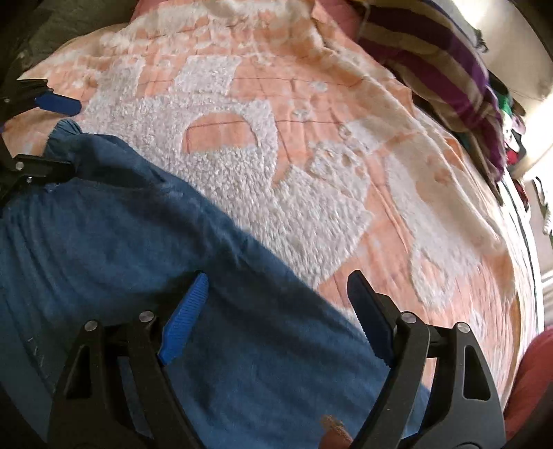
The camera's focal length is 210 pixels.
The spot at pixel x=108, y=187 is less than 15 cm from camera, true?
yes

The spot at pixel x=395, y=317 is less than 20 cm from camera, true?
yes

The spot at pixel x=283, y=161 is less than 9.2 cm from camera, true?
no

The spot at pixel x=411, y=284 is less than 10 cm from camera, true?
no

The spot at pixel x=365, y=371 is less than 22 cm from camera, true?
yes

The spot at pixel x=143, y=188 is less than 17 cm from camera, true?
yes

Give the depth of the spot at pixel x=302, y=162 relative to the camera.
16.7 cm

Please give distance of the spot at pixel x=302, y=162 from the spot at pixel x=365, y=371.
16.1 cm

